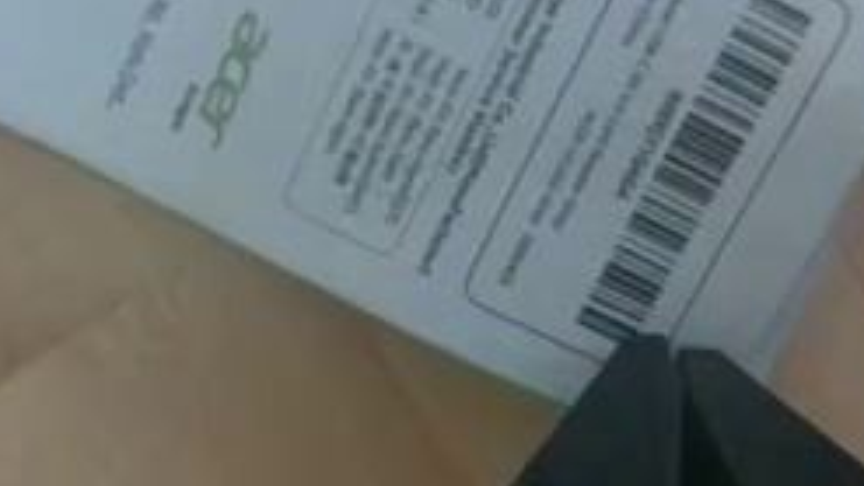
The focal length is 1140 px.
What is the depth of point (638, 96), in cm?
9.9
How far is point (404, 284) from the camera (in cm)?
10.2
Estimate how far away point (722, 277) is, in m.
0.102
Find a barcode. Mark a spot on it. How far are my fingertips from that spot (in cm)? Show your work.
Where the fingertips would meet: pixel (689, 416), depth ≈ 10.9 cm
Barcode: pixel (757, 61), depth ≈ 9.9 cm
Ahead = object depth - fingertip depth = 9.9 - 10.9 = -1.0 cm
Right of the fingertips ≈ 0.5 cm
Down from the fingertips ≈ -3.3 cm
Straight-line distance = √(ahead² + right² + down²) = √((-1.0)² + 0.5² + (-3.3)²) = 3.5 cm
